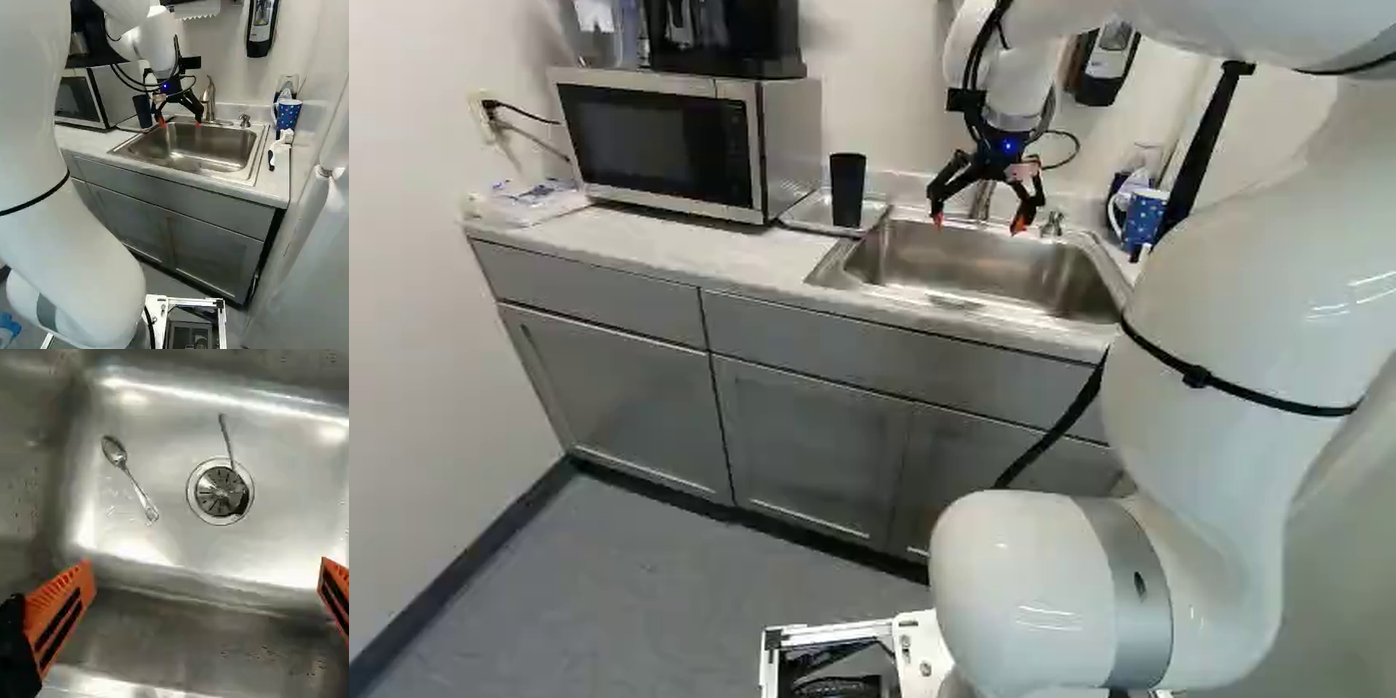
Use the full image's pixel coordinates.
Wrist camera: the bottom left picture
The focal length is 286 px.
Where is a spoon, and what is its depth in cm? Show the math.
Position in the image: (130, 477)
Endpoints: (104, 435), (158, 517)
Size in the image = sqrt((158 - 104)**2 + (517 - 435)**2) = 98 px
Real size ~ 16.1 cm
Distance = focal length * real size / size in the image = 286 * 16.1 / 98 = 47.0 cm
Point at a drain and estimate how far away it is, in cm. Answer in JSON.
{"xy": [219, 493], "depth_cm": 48.3}
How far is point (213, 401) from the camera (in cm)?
47.2
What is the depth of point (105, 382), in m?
0.460
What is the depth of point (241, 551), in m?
0.477
